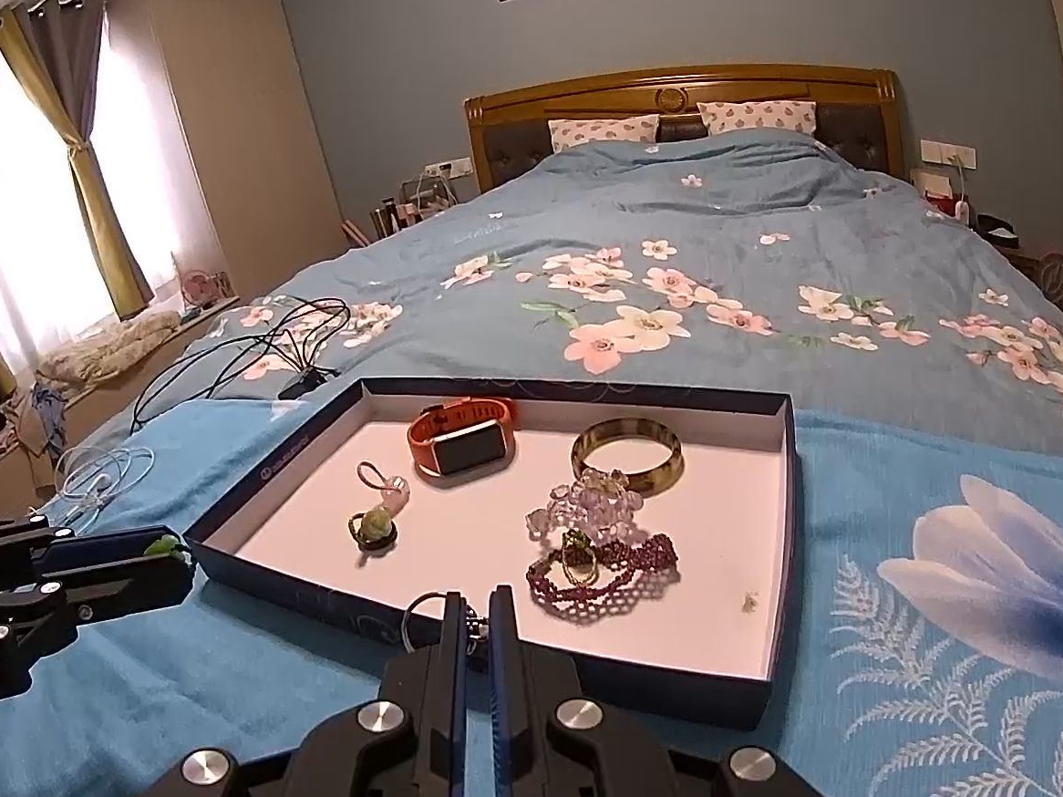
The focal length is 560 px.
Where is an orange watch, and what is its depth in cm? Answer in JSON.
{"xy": [461, 434], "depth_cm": 32.1}
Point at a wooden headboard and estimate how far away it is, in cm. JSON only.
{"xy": [857, 108], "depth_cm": 131.9}
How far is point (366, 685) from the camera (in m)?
0.22
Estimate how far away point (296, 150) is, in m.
2.46
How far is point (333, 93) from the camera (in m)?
2.38
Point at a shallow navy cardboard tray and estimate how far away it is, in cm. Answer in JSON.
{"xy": [735, 701], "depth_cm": 15.6}
